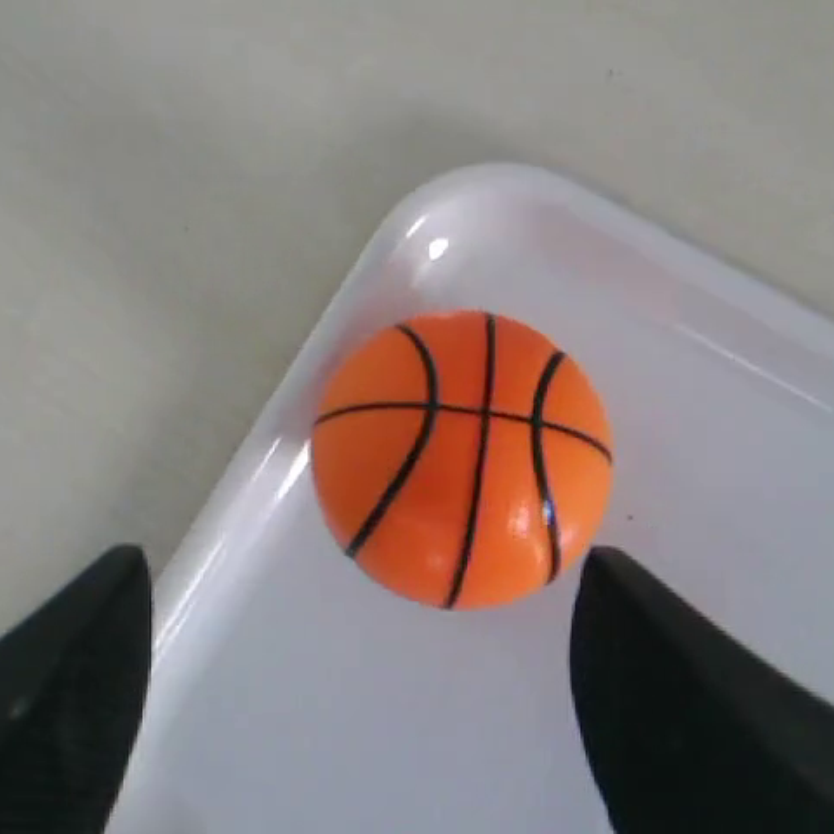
Input: Would a gripper nudging the white tray at (756, 575) straight to the image's vertical midline push it right or left?
Output: left
Input: If every pixel's x were replaced by width minus x, which side would the white tray at (756, 575) land on, left or right?
Output: left
